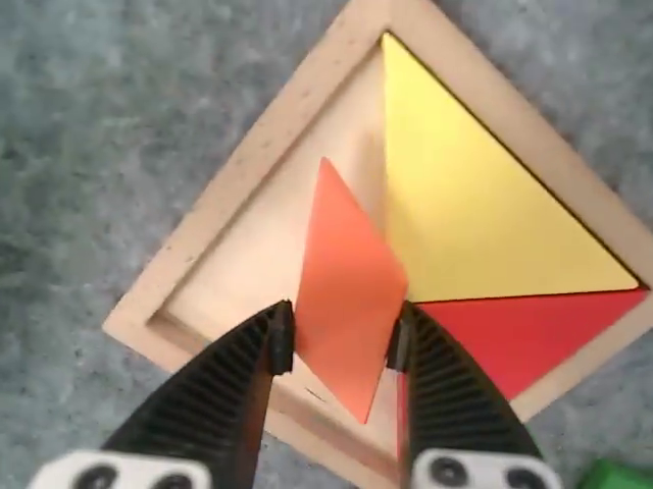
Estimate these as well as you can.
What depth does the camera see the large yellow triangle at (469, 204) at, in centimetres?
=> 12.1
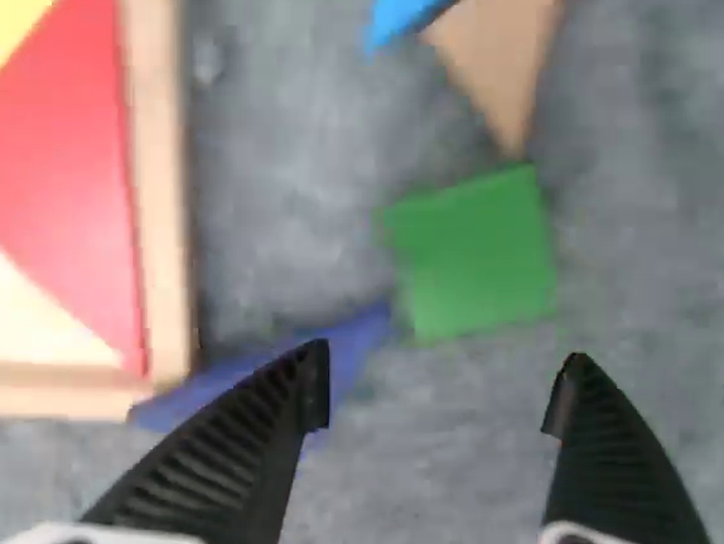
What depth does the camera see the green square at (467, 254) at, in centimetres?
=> 13.6
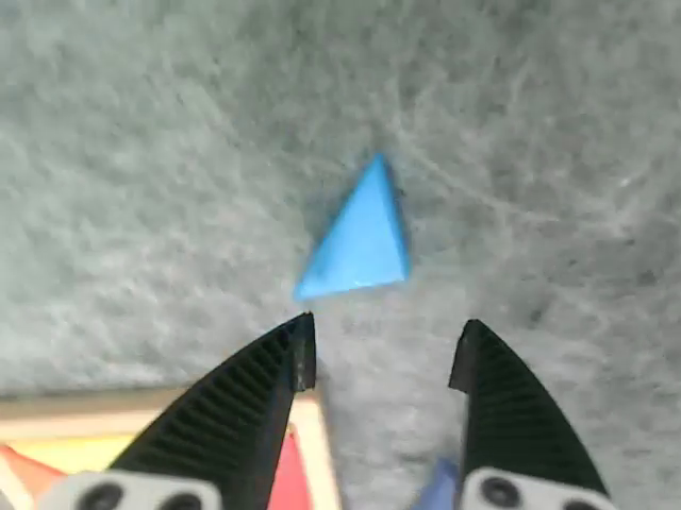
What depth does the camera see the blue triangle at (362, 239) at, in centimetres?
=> 12.9
